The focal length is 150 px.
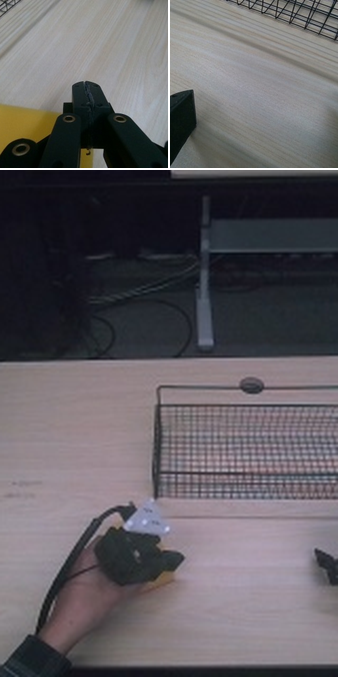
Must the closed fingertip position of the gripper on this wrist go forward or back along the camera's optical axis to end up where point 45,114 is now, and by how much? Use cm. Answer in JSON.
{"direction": "forward", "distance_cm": 2.0}

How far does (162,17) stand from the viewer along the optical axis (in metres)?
0.219

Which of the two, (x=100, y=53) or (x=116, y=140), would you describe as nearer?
(x=116, y=140)

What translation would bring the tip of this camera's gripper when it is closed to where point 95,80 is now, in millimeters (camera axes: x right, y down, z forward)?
(11, -11, 44)

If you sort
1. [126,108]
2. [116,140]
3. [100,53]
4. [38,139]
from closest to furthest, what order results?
[116,140] < [38,139] < [126,108] < [100,53]

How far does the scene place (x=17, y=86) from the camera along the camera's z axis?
13.8cm

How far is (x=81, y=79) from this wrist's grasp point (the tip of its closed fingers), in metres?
0.043

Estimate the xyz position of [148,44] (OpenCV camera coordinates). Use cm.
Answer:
(7.8, -4.8, 19.3)

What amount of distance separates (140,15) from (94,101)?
7.07 inches

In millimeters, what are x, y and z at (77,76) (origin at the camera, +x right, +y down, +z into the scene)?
(-7, -7, 155)

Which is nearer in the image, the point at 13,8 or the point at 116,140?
the point at 116,140

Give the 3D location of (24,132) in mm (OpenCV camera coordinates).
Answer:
(-50, 41, 124)

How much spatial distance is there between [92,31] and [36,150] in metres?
0.160

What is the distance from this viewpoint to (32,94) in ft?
0.452

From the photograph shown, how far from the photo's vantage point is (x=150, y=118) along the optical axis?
0.152 metres

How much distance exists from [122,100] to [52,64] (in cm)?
7.9

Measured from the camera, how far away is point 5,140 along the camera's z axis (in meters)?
0.118

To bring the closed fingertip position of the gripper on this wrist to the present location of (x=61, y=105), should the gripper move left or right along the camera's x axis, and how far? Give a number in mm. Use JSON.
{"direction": "left", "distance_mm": 21}

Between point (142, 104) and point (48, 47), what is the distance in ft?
0.373

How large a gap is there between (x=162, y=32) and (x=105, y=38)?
82 millimetres

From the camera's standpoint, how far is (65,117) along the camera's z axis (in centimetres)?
7.3

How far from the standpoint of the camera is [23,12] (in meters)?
0.177

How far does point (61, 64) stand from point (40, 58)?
23 mm

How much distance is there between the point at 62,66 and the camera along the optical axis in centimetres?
15.7

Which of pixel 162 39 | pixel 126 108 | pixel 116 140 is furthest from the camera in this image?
pixel 162 39

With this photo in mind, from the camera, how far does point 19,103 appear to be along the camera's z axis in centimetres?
13.2
